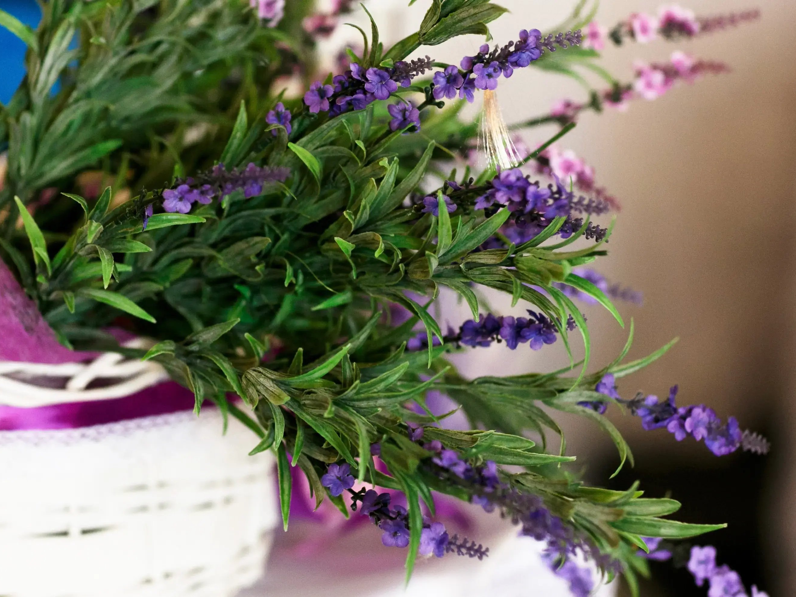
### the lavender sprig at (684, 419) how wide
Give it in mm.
15 millimeters

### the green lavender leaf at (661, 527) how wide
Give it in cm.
0.8 centimeters

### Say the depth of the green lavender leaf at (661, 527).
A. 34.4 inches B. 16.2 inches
B. 16.2 inches

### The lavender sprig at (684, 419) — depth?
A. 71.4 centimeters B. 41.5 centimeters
B. 41.5 centimeters

